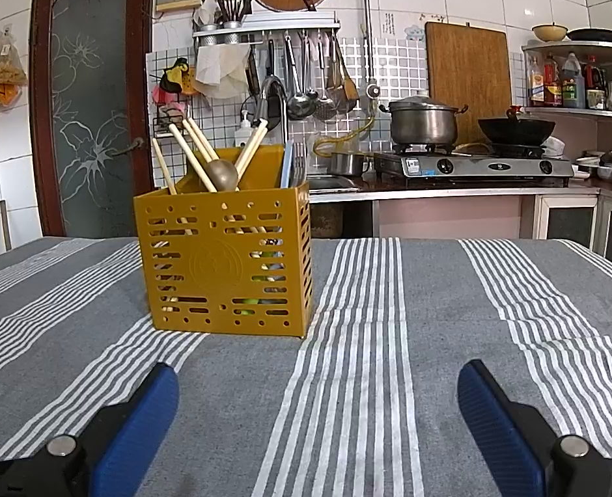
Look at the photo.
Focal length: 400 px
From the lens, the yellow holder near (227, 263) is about 34 cm away.
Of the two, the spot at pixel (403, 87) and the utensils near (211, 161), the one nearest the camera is the utensils near (211, 161).
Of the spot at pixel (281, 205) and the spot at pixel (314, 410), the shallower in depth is the spot at pixel (314, 410).
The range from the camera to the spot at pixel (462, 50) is 156 cm.
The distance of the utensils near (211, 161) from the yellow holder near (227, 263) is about 10 cm.
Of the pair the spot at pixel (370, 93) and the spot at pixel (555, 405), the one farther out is the spot at pixel (370, 93).
